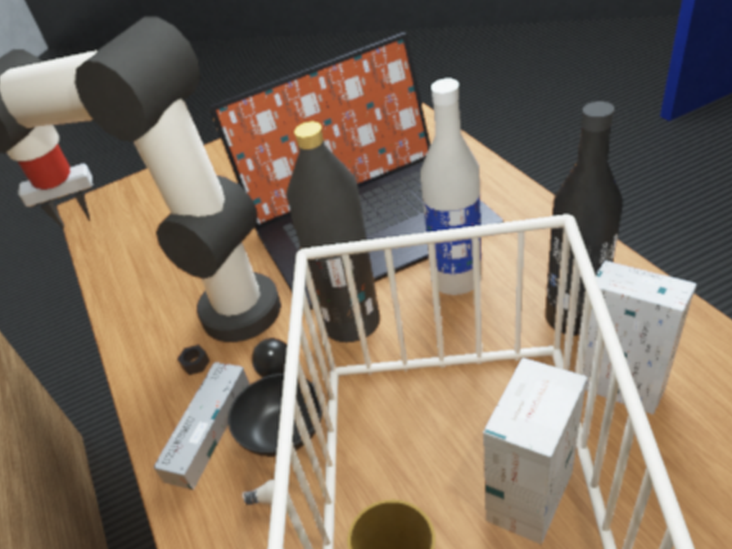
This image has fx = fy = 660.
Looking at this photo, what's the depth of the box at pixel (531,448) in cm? The box at pixel (531,448) sits about 58.2 cm away.
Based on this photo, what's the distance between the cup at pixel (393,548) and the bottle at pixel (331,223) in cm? They're about 37.9 cm apart.
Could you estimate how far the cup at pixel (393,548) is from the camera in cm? The camera is 68.1 cm from the cup at pixel (393,548).
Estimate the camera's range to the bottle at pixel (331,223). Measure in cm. Somewhere near 80.6 cm.
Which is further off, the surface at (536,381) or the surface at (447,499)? The surface at (447,499) sits farther back.
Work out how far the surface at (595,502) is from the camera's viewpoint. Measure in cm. Approximately 69.9 cm.
